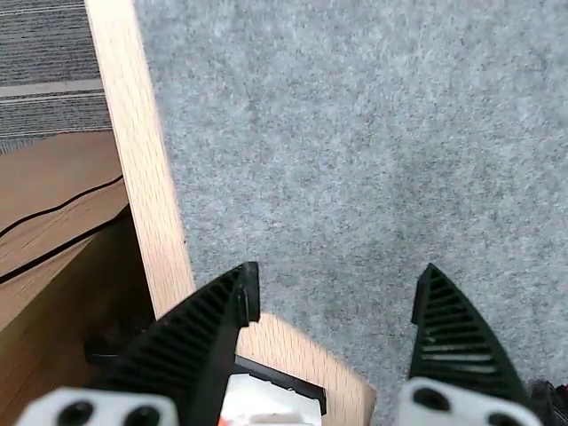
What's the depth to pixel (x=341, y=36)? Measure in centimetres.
16.2cm

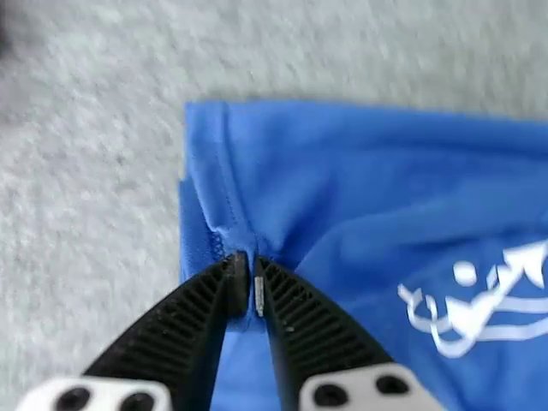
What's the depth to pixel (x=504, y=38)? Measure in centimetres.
19.2cm

